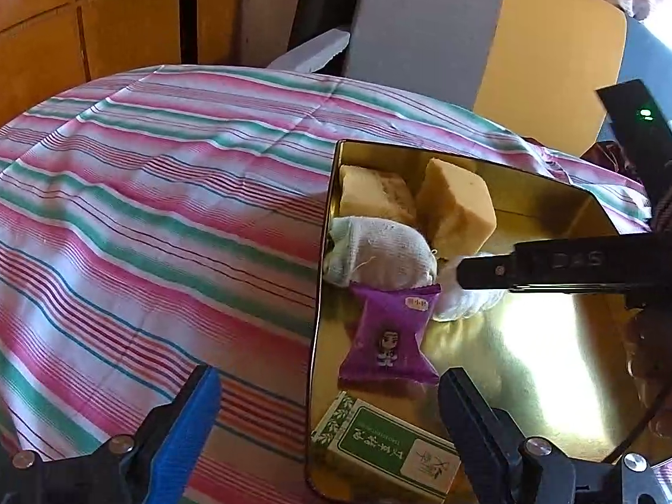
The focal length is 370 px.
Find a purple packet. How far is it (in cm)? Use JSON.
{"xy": [384, 348], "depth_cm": 19.7}
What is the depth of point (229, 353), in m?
0.218
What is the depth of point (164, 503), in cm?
6.5
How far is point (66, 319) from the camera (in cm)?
21.1
